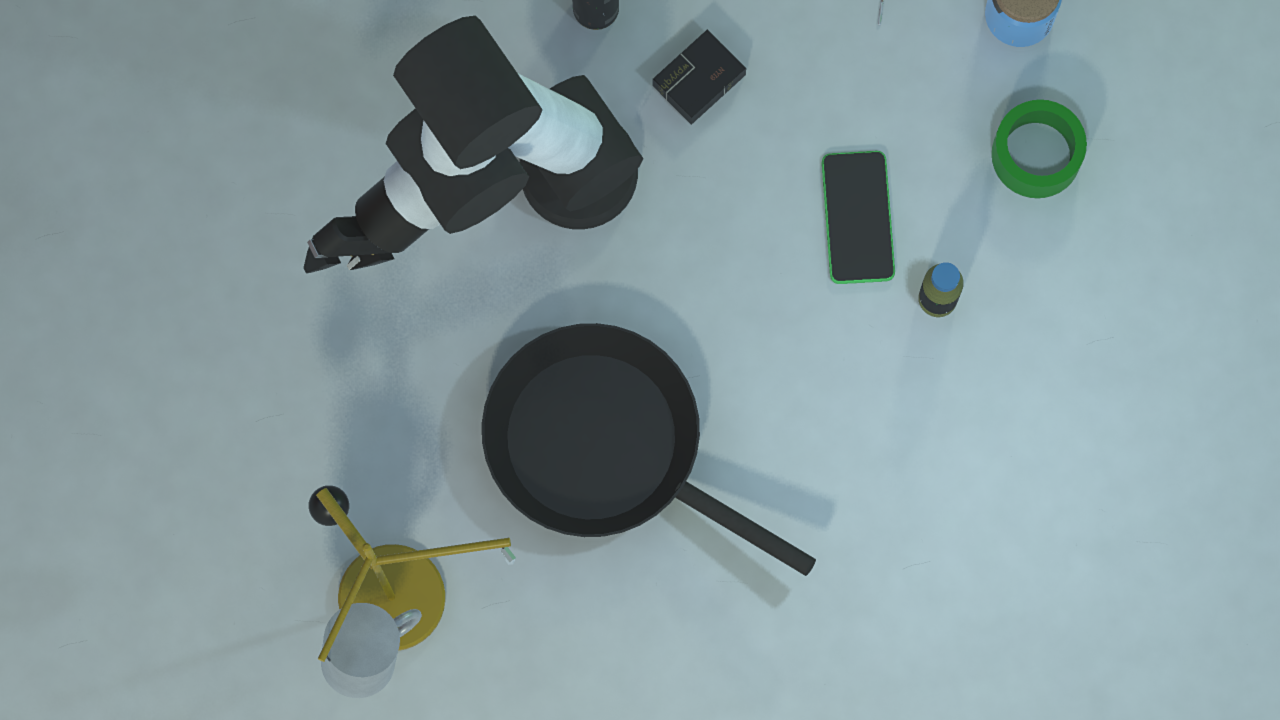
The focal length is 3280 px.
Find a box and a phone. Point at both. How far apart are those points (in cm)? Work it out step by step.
Box: at (699, 76), depth: about 370.9 cm
Phone: at (858, 217), depth: about 369.3 cm
Offset across the image: about 24.0 cm
Depth offset = 370.9 - 369.3 = 1.6 cm
Straight-line distance = sqrt(offset across the image^2 + depth offset^2) = sqrt(24.0^2 + 1.6^2) = 24.1 cm
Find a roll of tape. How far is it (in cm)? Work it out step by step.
Location: (1050, 118)
Opposite edges: (1017, 193), (1059, 104)
Span in pixels = sqrt((1059 - 1017)^2 + (193 - 104)^2) = 98 px
True span: about 11.1 cm
Depth = focal length * true span / span in pixels = 3280 * 11.1 / 98 = 371.5 cm
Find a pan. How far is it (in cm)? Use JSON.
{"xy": [602, 437], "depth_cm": 364.2}
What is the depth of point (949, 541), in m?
3.62
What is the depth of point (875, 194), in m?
3.70
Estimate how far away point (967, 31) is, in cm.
375.0
